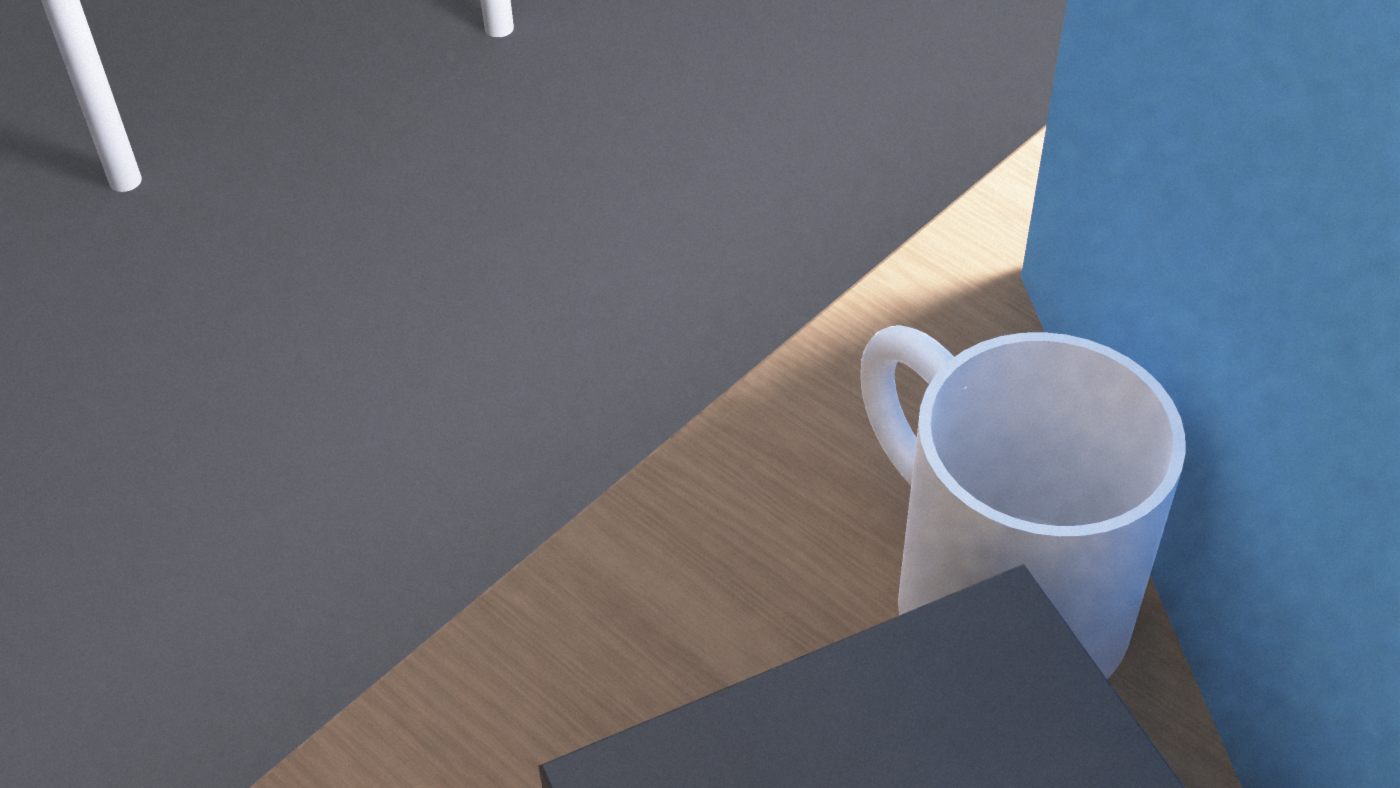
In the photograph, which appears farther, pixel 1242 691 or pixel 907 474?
pixel 907 474

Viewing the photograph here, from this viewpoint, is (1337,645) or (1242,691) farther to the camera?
(1242,691)

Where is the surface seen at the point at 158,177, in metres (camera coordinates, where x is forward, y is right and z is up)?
(1.563, -0.482, 0.193)

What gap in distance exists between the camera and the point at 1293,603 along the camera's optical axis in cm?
41.5

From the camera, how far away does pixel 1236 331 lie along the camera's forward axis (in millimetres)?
423

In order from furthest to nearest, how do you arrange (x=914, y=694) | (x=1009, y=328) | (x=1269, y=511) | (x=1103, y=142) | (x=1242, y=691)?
(x=1009, y=328) > (x=1103, y=142) > (x=1242, y=691) > (x=1269, y=511) > (x=914, y=694)

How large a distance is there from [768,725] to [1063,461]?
15.6cm

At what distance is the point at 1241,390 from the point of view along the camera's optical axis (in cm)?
42.6

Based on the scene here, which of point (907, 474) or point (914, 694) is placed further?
point (907, 474)

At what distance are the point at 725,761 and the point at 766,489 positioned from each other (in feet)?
0.55

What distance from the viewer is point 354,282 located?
147.3 centimetres

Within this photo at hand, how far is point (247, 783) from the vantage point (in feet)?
3.84

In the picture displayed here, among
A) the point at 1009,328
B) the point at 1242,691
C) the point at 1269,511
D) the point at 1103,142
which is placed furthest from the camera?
the point at 1009,328

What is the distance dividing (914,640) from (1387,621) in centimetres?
9.9

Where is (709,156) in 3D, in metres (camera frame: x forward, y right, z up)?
(1.567, 0.008, 0.212)

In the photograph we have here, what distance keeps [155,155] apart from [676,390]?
1.813ft

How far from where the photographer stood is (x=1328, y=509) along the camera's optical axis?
1.277 feet

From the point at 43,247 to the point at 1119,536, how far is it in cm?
128.1

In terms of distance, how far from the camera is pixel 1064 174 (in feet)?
1.74

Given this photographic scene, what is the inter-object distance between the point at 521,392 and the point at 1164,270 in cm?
96.5

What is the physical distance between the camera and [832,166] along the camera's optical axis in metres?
1.55

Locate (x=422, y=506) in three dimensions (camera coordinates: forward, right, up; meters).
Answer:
(1.318, -0.208, -0.084)

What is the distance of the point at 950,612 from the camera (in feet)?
1.30
